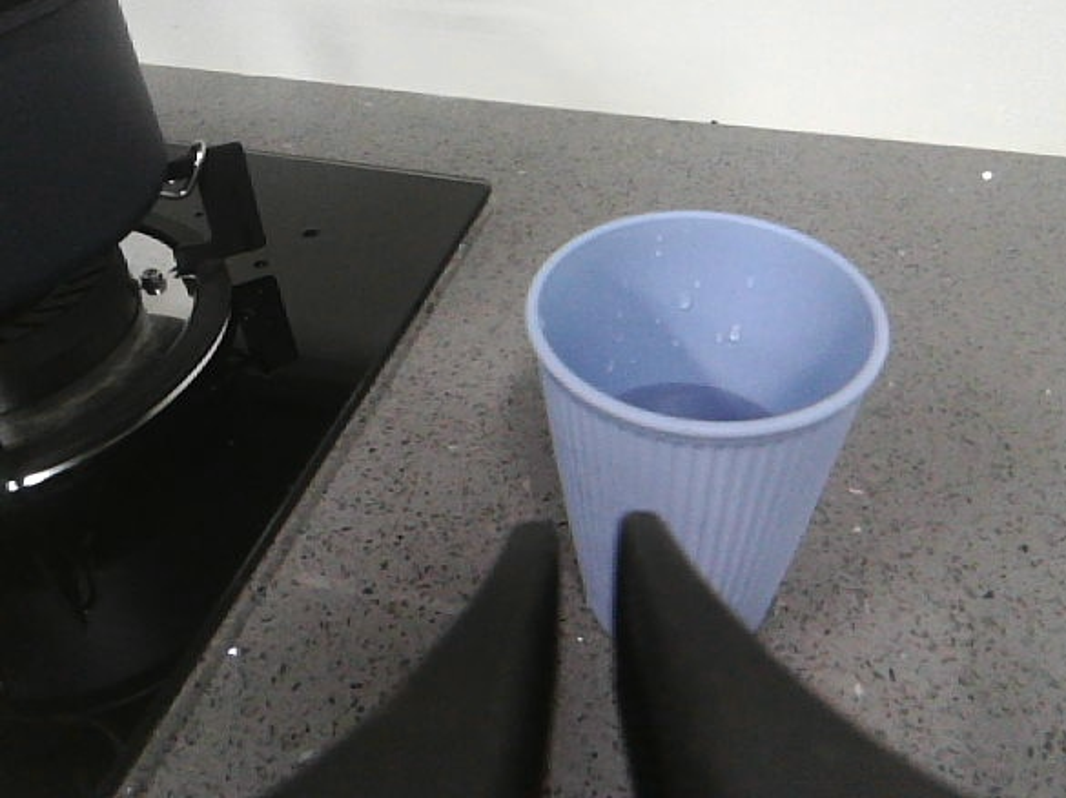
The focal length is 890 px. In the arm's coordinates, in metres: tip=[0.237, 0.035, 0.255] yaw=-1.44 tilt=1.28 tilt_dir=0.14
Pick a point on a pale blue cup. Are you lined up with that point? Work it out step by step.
Pale blue cup: at (711, 398)
Going straight down, the gripper lands at: (595, 584)
Gap right in the image ≈ 0.034 m
Gap up in the image ≈ 0.124 m
Image right, in the arm's axes = (cos(yaw), sin(yaw)) = (cos(-1.44), sin(-1.44)) = (0.130, -0.991)
Image up, in the arm's axes = (-sin(yaw), cos(yaw)) = (0.991, 0.130)
Move = gap right × image right + gap up × image up = 0.034 × (0.130, -0.991) + 0.124 × (0.991, 0.130) = (0.127, -0.018) m
Target = tip + move = (0.237, 0.035) + (0.127, -0.018) = (0.364, 0.017) m
Distance to move = √(0.127² + (-0.018)²) = 0.128 m
Lined up (within 0.02 m)? 0.128 ≥ 0.02, so no
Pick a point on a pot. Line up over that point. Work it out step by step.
Pot: at (64, 88)
Going straight down, the gripper lands at: (595, 584)
Gap right in the image ≈ -0.153 m
Gap up in the image ≈ 0.187 m
Image right, in the arm's axes = (cos(yaw), sin(yaw)) = (cos(-1.44), sin(-1.44)) = (0.130, -0.991)
Image up, in the arm's axes = (-sin(yaw), cos(yaw)) = (0.991, 0.130)
Move = gap right × image right + gap up × image up = -0.153 × (0.130, -0.991) + 0.187 × (0.991, 0.130) = (0.165, 0.176) m
Target = tip + move = (0.237, 0.035) + (0.165, 0.176) = (0.402, 0.211) m
Distance to move = √(0.165² + 0.176²) = 0.241 m
Lined up already (within 0.02 m)? 0.241 ≥ 0.02, so no
